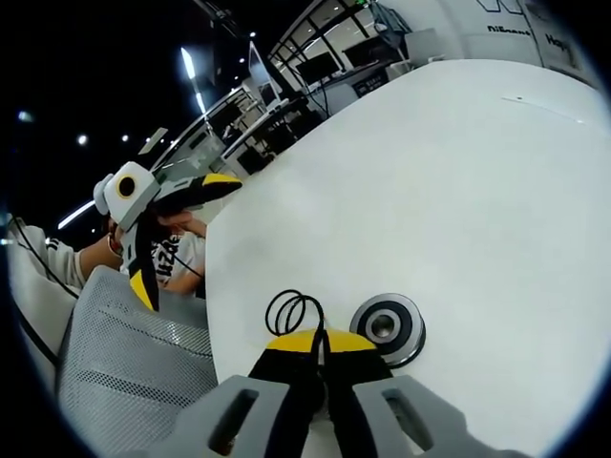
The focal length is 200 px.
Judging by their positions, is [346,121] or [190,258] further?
[190,258]

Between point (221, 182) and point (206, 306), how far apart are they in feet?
0.605

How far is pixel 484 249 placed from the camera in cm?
10.1

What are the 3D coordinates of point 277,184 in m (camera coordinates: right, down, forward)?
(-0.072, -0.096, 0.376)

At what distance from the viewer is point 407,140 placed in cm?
23.4

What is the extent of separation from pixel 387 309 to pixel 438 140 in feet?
0.712

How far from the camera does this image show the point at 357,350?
8.2 cm

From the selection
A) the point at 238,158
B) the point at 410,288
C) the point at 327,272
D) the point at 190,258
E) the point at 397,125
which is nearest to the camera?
the point at 410,288

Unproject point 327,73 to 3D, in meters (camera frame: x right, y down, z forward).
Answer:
(0.163, -2.034, 1.963)

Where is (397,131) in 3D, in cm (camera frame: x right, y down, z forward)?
(12.7, -16.0, 26.5)

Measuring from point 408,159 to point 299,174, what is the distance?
0.198 meters

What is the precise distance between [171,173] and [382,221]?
5.888 metres

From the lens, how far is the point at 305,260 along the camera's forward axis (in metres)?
0.194

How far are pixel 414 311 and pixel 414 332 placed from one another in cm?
1.2

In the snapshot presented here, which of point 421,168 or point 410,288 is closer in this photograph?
point 410,288

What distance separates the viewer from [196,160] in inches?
173.96

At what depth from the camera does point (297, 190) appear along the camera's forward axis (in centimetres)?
30.8

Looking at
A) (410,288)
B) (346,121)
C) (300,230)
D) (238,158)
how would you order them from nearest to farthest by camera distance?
1. (410,288)
2. (300,230)
3. (346,121)
4. (238,158)

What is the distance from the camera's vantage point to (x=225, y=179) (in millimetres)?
203

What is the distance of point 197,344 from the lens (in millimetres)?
198

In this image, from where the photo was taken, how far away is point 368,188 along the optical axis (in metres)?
0.213

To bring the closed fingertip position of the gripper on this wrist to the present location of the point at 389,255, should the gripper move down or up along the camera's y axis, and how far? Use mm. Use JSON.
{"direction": "up", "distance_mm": 46}

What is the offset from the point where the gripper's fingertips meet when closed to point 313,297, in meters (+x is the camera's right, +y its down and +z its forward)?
(-0.005, -0.011, 0.034)

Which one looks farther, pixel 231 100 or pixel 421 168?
pixel 231 100

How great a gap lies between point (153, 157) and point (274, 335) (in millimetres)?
6064

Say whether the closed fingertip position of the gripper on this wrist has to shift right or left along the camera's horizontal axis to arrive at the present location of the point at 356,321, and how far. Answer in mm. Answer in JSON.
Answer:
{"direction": "right", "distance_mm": 20}

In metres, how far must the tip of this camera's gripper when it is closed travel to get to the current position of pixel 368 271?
0.055
